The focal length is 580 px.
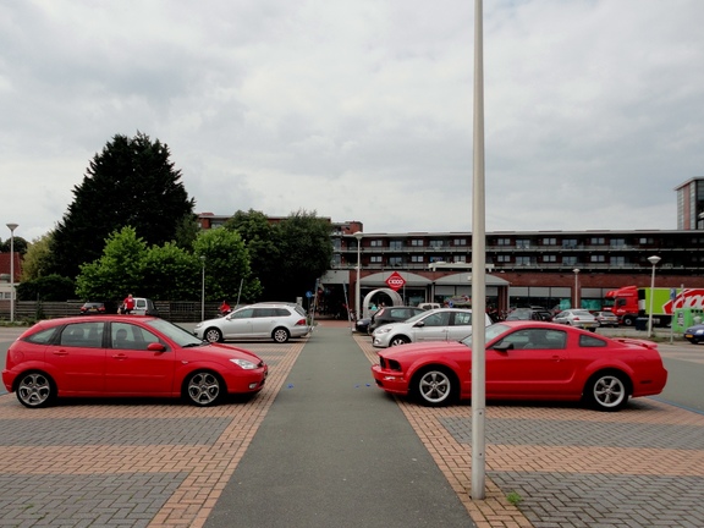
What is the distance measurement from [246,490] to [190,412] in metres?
3.91

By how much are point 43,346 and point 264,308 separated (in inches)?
537

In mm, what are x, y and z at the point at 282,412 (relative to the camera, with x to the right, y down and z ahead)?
(-1045, 2248, 8765)

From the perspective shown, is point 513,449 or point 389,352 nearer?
point 513,449

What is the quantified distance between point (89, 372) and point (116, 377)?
43 centimetres

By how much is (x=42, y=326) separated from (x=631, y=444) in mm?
8847

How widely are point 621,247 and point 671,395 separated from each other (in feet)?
230

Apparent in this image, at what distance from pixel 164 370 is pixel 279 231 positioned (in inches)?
1906

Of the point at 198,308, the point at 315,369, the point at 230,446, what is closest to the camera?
the point at 230,446

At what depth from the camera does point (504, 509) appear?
4.79 metres

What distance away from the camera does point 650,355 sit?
9694 mm

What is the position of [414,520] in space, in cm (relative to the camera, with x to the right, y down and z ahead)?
(49, 200, 454)

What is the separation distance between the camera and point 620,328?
151ft

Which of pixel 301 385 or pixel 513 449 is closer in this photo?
pixel 513 449

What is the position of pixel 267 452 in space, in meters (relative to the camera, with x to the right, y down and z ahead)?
(-0.95, 2.11, 6.47)

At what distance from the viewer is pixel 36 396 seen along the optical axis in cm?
901

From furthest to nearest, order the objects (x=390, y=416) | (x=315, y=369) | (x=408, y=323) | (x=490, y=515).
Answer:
(x=408, y=323), (x=315, y=369), (x=390, y=416), (x=490, y=515)

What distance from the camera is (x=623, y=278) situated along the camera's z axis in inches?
2478

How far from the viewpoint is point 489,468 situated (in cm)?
597

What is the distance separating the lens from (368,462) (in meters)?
6.12

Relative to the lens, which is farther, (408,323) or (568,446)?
(408,323)

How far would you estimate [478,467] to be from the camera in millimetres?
4968

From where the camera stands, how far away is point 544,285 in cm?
6405
